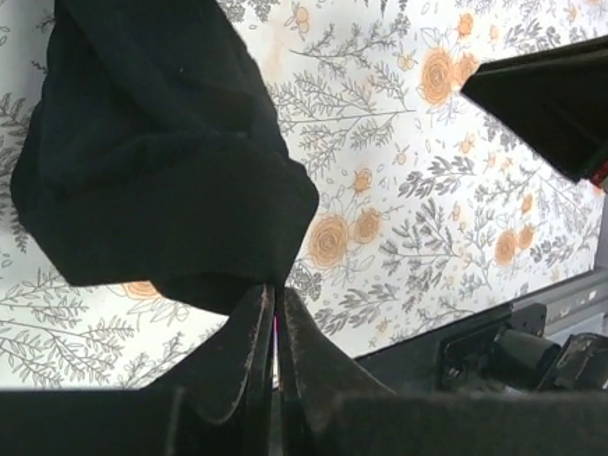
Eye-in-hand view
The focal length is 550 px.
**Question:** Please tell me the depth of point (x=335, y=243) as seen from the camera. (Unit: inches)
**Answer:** 16.8 in

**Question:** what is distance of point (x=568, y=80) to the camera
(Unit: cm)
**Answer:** 27.1 cm

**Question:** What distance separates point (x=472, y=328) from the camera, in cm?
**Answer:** 57.9 cm

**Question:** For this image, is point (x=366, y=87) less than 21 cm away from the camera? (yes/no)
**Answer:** no

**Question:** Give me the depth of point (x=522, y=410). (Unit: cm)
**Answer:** 3.3 cm

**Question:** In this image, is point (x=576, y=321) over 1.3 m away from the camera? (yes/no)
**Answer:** no

